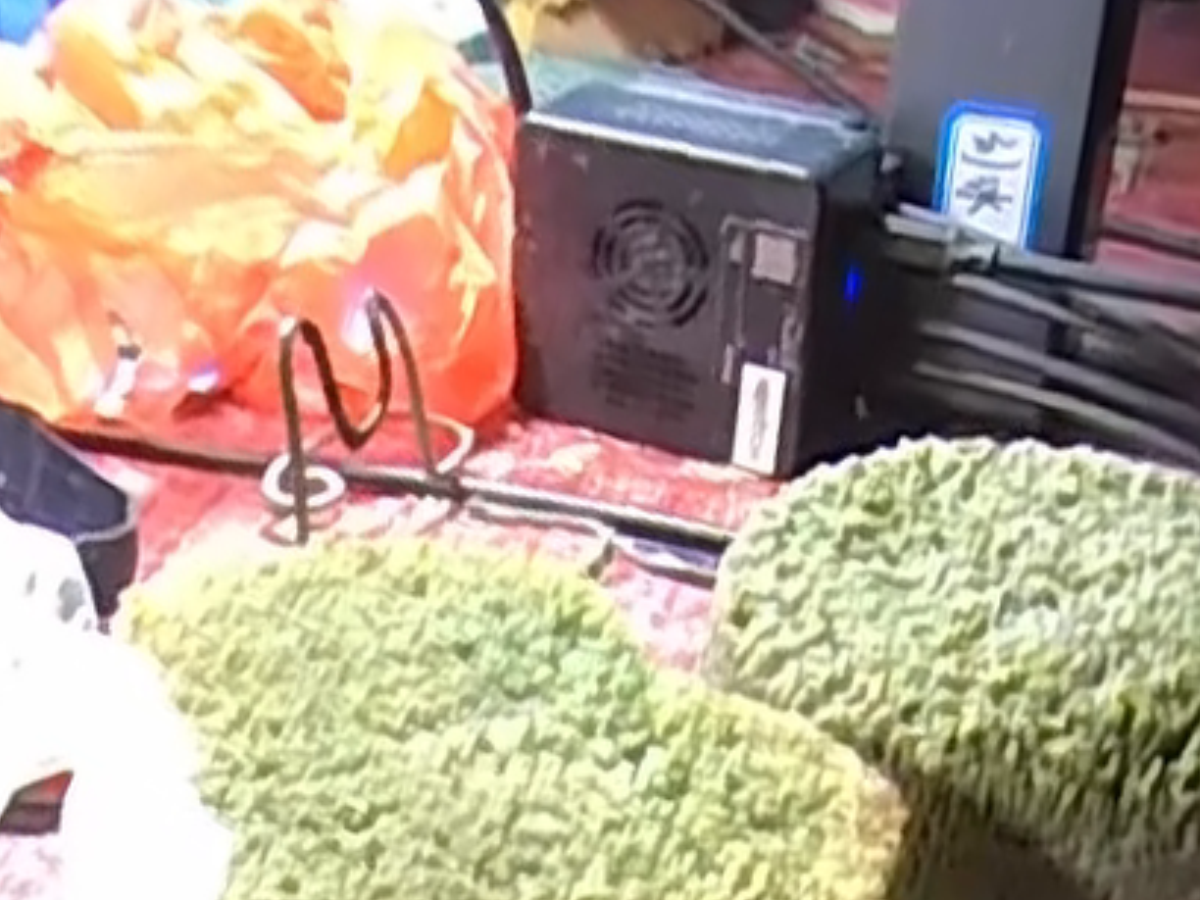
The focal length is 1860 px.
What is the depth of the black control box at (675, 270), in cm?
43.6
